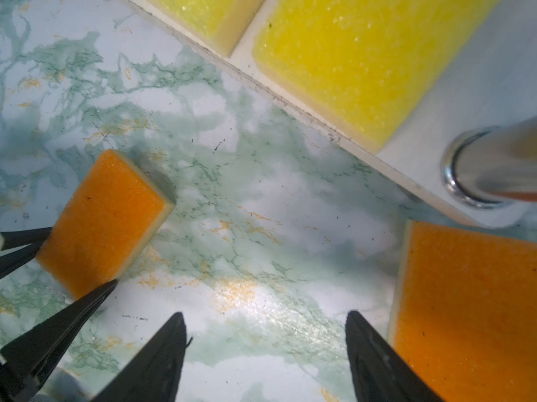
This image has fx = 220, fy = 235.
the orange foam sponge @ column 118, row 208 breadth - 0.075 m
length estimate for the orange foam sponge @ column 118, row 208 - 0.118 m
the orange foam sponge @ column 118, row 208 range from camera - 0.186 m
